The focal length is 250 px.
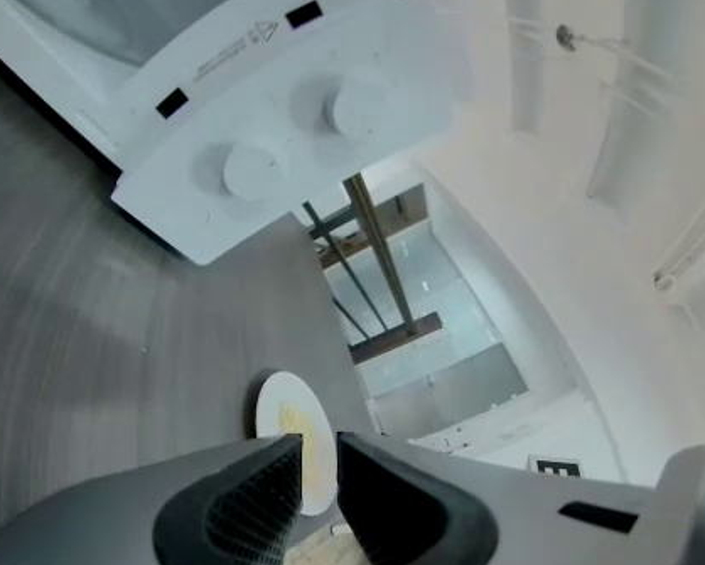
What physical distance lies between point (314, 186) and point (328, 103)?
0.065m

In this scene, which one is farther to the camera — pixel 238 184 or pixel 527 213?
pixel 527 213

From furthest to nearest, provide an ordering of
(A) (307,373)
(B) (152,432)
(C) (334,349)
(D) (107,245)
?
(C) (334,349)
(A) (307,373)
(D) (107,245)
(B) (152,432)

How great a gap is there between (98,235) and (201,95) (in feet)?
0.417

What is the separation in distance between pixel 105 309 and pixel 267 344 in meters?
0.189

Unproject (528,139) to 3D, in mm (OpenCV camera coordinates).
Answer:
(2332, -1917, 2886)

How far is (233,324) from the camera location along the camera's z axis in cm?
25.3

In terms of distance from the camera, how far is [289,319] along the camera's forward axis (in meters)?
0.391

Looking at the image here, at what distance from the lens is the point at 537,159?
9.017ft

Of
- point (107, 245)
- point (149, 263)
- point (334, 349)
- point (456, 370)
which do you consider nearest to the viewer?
point (107, 245)

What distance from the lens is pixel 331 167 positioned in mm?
191

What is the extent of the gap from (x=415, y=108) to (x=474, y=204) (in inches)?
127.12

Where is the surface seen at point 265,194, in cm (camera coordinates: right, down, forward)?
(-6.3, -6.6, 17.9)

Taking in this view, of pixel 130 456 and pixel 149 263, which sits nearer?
pixel 130 456

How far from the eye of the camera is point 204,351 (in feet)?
0.635

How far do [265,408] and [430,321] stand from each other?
8.019ft

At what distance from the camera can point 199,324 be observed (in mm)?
206

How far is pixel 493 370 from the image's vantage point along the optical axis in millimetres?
3477

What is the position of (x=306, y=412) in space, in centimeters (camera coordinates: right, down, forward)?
(-5.4, 15.5, 27.7)

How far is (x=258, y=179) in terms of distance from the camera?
16.7cm

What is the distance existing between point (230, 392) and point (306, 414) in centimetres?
11.4

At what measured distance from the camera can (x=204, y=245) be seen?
0.197 m

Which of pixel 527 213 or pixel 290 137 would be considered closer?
pixel 290 137
